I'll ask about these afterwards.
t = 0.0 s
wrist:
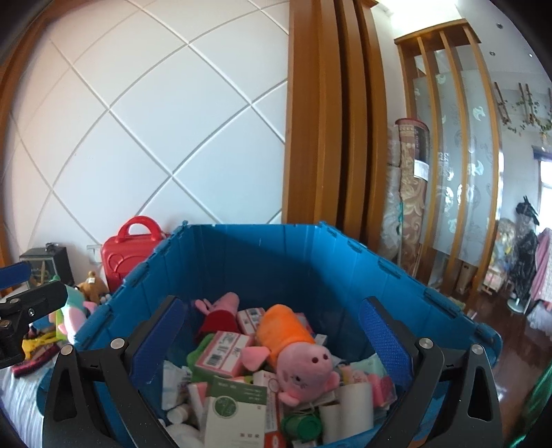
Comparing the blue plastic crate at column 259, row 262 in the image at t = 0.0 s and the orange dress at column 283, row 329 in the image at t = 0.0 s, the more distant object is the blue plastic crate.
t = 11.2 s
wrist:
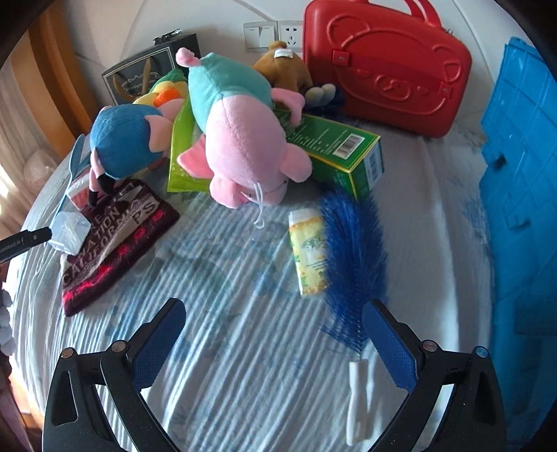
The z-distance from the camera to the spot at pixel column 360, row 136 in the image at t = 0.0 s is seventy-six centimetres.
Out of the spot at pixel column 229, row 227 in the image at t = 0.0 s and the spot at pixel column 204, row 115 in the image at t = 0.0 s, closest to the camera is the spot at pixel column 229, row 227 in the image at t = 0.0 s.
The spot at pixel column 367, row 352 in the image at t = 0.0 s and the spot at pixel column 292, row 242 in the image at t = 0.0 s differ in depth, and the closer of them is the spot at pixel column 367, row 352 in the image at t = 0.0 s.
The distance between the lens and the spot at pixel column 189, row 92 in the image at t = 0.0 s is sixty-four centimetres.
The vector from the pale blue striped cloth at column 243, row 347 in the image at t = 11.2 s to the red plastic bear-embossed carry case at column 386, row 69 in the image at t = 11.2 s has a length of forty-one centimetres.
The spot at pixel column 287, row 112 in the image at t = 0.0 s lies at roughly seventy-two centimetres from the camera.
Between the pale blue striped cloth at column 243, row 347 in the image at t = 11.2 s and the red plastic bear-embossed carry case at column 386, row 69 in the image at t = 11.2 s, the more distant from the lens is the red plastic bear-embossed carry case.
